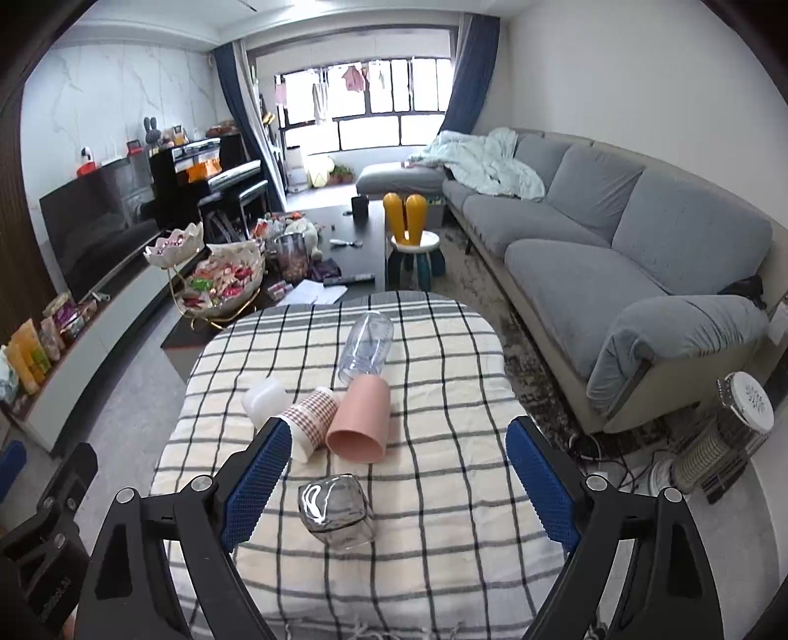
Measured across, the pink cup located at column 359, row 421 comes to 0.065 metres.
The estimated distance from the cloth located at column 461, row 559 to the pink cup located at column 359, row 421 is 0.200 metres.
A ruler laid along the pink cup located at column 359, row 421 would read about 0.118 metres.
